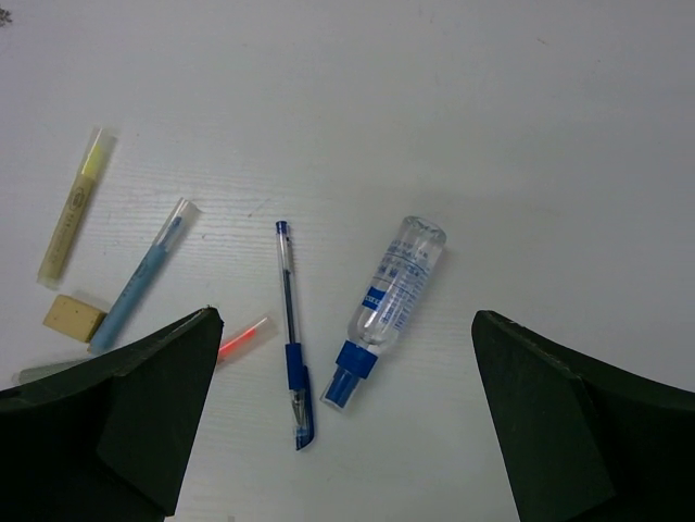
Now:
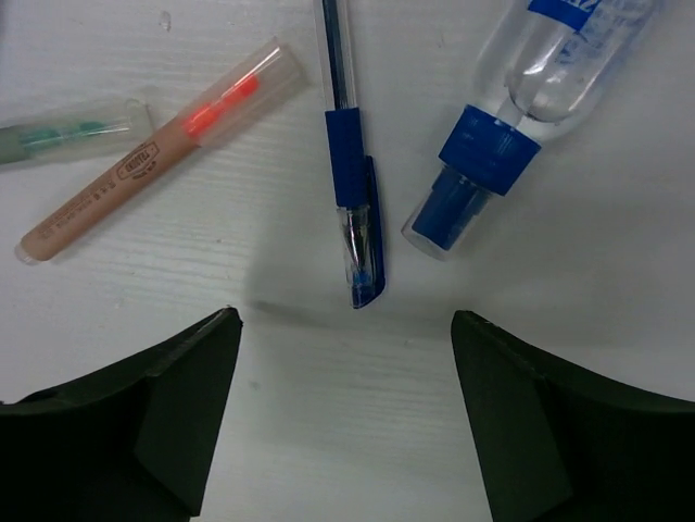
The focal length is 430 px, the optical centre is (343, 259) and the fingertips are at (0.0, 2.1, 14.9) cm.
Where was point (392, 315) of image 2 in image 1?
[319, 456]
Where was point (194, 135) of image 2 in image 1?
[222, 355]
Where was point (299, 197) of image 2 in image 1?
[270, 387]
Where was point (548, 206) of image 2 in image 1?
[394, 389]
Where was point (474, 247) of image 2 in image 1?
[359, 411]
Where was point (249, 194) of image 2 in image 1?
[245, 385]
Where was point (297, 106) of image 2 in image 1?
[271, 342]
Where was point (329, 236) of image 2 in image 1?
[284, 408]
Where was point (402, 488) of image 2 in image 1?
out of view
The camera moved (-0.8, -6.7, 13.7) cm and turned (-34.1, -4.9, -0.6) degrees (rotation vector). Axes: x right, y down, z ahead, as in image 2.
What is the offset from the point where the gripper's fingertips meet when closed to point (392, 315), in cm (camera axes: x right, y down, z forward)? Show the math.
In image 1: (319, 456)
Lens distortion: small
Corrected for the turn = (319, 456) rotated by (34.1, 4.9, 0.6) degrees = (357, 187)
Shift in y = 187 − 315 = -128 px
Pixels from centre = 187 − 259 = -72 px
Depth = (focal length × move down − pixels from centre × move ahead) / shift = (430 × (-6.7) − (-72) × 13.7) / (-128) = (-2881 − (-986.4)) / (-128) = -1894.6 / (-128) = 14.8 cm
Right of the camera = (x − centre x) × depth / focal length = (392 − 343) × 14.8 / 430 = 1.7 cm
Down from the camera = (y − centre y) × depth / focal length = (315 − 259) × 14.8 / 430 = 1.9 cm
From the fingertips = (right, down, depth) − fingertips = (1.7, 1.9, 14.8) − (0.0, 2.1, 14.9) = (1.7, -0.2, -0.1) cm
Between the fingers? yes
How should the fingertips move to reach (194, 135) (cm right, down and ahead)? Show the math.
In image 1: (222, 355)
Lens distortion: small
Corrected for the turn = (222, 355) rotated by (34.1, 4.9, 0.6) degrees = (257, 89)
Shift in x = 257 − 194 = 63 px
Pixels from centre = 257 − 343 = -86 px
Depth = (focal length × move right − pixels from centre × move ahead) / shift = (430 × (-0.8) − (-86) × 13.7) / 63 = (-344 − (-1178.2)) / 63 = 834.2 / 63 = 13.2 cm
Right of the camera = (x − centre x) × depth / focal length = (194 − 343) × 13.2 / 430 = -4.6 cm
Down from the camera = (y − centre y) × depth / focal length = (135 − 259) × 13.2 / 430 = -3.8 cm
From the fingertips = (right, down, depth) − fingertips = (-4.6, -3.8, 13.2) − (0.0, 2.1, 14.9) = (-4.6, -5.9, -1.7) cm
Between the fingers? no
